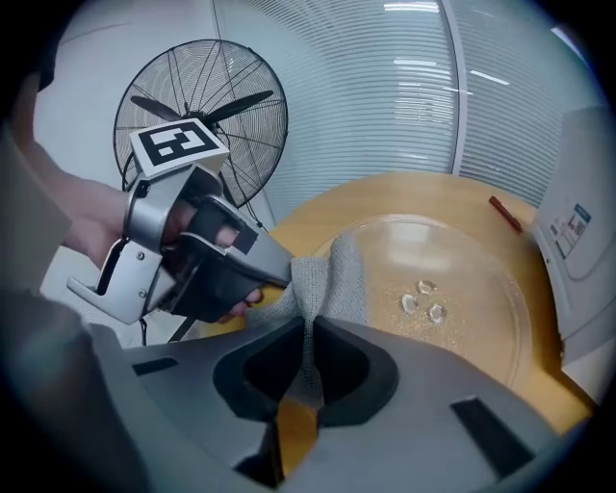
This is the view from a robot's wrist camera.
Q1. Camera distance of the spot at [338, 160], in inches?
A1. around 25.1in

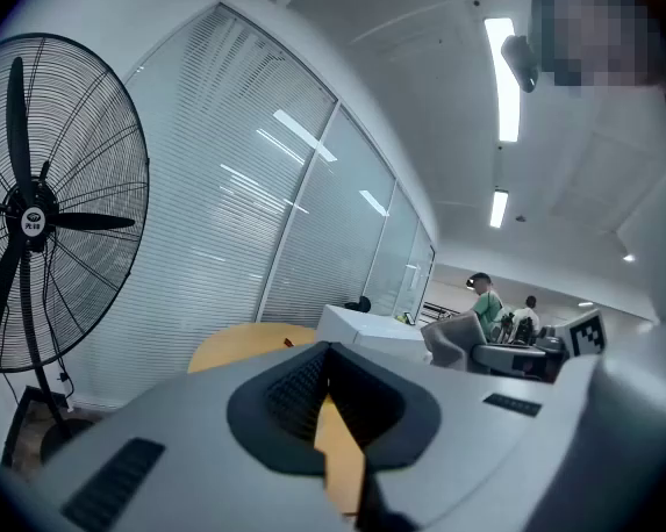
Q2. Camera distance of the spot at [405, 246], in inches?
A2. around 90.5in

